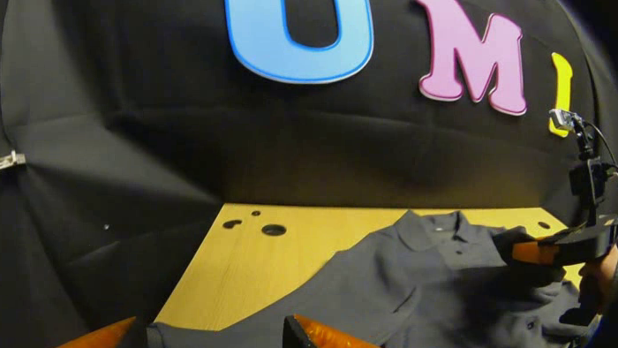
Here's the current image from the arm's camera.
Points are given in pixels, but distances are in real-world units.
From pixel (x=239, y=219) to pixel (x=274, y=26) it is 18.5 in.
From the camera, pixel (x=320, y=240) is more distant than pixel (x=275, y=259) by 3.1 in.
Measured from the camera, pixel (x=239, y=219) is 24.3 in away.
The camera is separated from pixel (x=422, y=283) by 15.1 in.
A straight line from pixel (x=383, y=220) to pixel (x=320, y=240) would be 7.6 in long.
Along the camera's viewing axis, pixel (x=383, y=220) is 26.2 in out.
